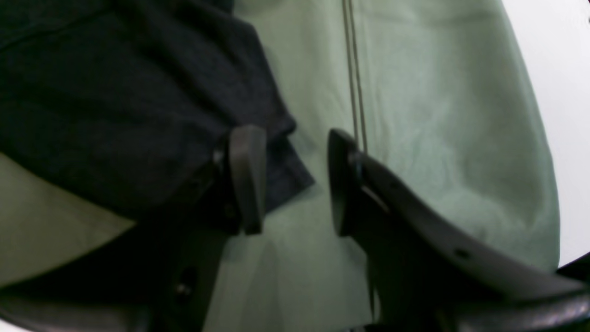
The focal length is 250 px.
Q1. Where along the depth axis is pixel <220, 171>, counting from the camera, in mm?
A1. Estimated at 83 mm.

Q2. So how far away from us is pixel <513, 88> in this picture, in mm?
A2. About 232 mm.

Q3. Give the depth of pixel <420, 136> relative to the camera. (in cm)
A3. 21.7 cm, roughly.

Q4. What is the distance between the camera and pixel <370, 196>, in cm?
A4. Roughly 7.8 cm from the viewpoint.

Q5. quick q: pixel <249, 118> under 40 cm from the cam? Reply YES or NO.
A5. YES

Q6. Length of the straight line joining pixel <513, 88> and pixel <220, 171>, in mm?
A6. They're about 281 mm apart.

